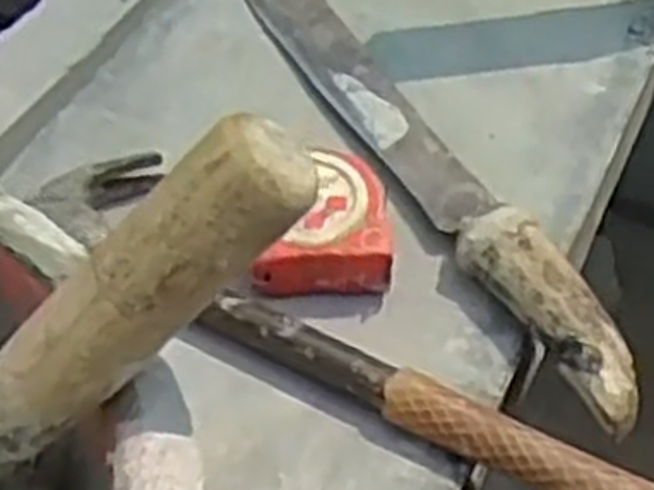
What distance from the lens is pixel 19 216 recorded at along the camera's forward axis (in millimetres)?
395

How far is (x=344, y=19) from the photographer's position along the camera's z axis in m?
0.76

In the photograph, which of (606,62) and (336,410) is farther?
(606,62)

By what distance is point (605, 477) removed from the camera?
518 mm

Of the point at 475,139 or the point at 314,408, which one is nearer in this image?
the point at 314,408

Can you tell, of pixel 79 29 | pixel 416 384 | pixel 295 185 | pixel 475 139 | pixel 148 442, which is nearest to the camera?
pixel 295 185

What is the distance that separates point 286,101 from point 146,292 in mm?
414

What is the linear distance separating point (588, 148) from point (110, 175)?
269 millimetres

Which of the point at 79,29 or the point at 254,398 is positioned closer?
the point at 254,398

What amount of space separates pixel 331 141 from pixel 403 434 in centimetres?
20.1

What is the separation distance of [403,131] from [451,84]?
0.178 feet

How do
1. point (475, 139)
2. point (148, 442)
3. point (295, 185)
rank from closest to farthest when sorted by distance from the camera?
point (295, 185) < point (148, 442) < point (475, 139)

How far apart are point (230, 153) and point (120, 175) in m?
0.37

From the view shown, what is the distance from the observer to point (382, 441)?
0.56 metres

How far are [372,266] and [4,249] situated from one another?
0.786 ft

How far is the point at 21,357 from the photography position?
1.087 ft

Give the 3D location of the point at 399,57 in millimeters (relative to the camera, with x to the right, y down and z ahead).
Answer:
(44, -114, 729)

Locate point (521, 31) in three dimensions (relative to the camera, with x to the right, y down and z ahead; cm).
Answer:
(12.3, -13.5, 75.6)

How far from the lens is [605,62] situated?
0.73 m

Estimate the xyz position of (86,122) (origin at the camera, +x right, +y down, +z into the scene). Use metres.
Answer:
(-0.143, -0.073, 0.713)

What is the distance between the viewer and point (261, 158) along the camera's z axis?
299 millimetres

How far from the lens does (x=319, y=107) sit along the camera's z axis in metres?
0.71

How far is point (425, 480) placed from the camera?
547 mm
